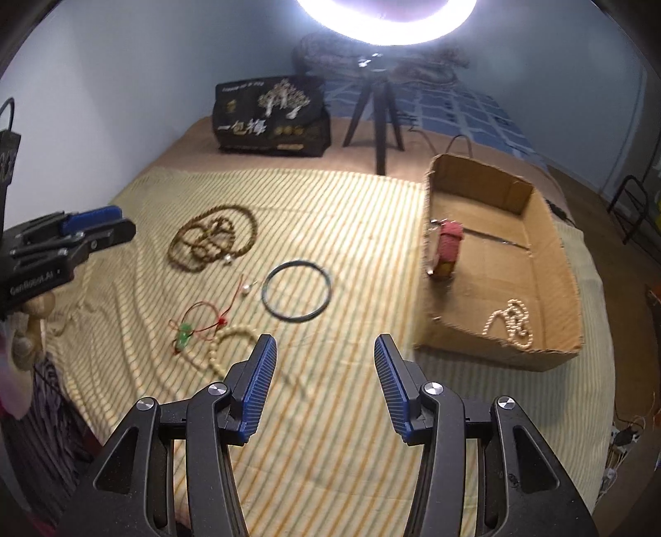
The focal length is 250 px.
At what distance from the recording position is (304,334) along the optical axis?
0.229 m

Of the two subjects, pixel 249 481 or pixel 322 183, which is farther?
pixel 322 183

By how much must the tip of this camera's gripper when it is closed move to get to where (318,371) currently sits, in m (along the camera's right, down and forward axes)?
(-0.007, 0.047, 0.079)

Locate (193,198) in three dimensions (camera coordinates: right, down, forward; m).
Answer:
(-0.218, -0.126, 0.368)

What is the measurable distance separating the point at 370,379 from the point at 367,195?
245 mm

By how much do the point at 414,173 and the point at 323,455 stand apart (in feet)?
1.343

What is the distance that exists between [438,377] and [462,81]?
5.382 ft

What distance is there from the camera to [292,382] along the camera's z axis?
20.3cm

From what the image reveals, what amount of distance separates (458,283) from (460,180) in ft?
0.563

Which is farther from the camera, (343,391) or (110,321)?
(110,321)

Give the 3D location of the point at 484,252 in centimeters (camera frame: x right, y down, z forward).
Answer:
(19.4, -2.7, 26.6)

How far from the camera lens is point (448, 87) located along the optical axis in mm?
786

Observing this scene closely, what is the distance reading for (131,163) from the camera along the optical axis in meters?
0.442

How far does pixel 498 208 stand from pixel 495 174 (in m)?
0.055

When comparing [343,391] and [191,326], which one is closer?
[343,391]

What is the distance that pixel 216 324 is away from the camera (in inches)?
9.35

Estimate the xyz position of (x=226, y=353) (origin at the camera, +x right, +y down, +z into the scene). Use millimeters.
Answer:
(-94, 75, 221)

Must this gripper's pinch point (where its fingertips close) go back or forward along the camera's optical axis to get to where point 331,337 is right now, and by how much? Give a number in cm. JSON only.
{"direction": "forward", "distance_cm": 9.6}

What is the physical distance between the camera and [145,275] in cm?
28.2

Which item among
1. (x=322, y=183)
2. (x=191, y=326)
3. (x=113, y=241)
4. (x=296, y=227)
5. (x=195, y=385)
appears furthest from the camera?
(x=322, y=183)

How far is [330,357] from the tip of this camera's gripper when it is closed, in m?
0.093

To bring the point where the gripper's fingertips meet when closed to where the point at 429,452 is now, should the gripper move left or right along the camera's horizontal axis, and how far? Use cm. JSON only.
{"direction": "right", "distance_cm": 2.5}

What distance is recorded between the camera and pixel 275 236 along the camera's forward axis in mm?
302

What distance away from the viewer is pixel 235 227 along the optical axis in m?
0.319

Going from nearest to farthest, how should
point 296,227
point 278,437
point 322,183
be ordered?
point 278,437 → point 296,227 → point 322,183

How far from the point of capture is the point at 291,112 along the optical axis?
37.5 cm

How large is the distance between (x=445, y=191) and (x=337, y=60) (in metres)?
0.972
